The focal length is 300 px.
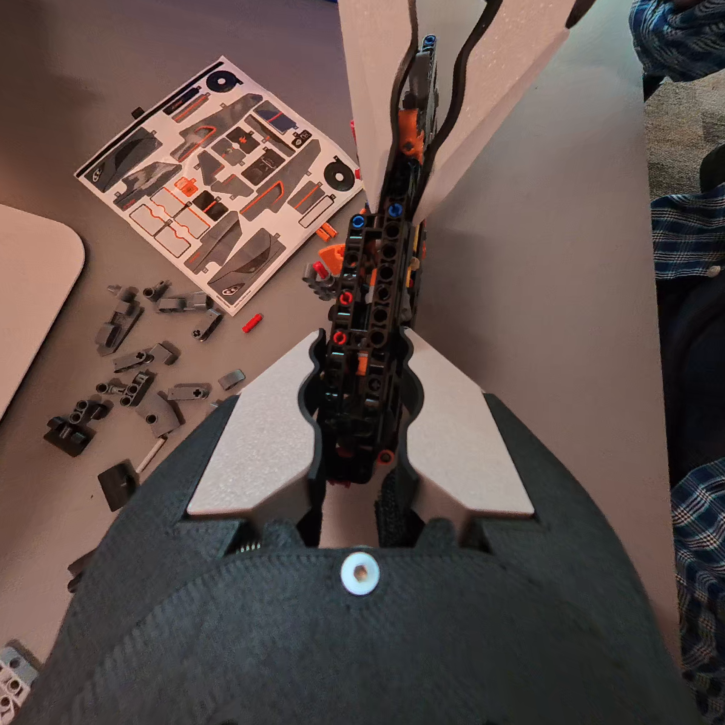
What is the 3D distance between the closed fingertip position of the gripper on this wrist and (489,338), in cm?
11.7

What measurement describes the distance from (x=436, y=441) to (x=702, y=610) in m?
0.334

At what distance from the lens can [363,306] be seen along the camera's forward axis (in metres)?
0.122

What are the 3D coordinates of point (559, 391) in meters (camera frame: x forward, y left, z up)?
(0.218, -0.141, -0.020)

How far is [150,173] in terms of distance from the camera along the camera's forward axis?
0.223 meters

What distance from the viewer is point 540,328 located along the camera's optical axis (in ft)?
0.743

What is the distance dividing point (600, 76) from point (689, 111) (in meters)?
1.690

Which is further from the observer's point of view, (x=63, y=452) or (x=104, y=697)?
(x=63, y=452)

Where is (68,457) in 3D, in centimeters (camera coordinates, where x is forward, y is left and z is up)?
(18.9, 18.2, -5.9)

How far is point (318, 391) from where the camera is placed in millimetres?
108

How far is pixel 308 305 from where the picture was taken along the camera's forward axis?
218mm

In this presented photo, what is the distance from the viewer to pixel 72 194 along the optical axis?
221mm

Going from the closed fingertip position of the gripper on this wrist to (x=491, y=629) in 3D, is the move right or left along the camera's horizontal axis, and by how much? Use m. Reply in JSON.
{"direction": "right", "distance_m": 0.018}

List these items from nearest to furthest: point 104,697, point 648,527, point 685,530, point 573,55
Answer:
point 104,697 → point 648,527 → point 685,530 → point 573,55

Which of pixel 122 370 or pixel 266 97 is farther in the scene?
pixel 266 97

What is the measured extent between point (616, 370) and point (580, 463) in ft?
0.246

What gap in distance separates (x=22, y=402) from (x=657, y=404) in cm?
43.1

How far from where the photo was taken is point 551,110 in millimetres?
265

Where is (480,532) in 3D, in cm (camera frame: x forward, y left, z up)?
(6.0, -2.3, -3.3)

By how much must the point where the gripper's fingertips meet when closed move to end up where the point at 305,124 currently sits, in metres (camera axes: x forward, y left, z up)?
(0.086, 0.044, 0.170)

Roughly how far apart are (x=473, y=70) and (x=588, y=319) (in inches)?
8.09

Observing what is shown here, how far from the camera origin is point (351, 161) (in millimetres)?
236

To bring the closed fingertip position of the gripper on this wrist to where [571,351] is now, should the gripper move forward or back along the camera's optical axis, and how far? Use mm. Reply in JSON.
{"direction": "forward", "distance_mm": 73}

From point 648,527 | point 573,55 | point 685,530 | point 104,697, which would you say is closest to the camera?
point 104,697

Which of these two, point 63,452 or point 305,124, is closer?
point 63,452

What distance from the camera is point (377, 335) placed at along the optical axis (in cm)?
11.2

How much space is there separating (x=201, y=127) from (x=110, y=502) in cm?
26.9
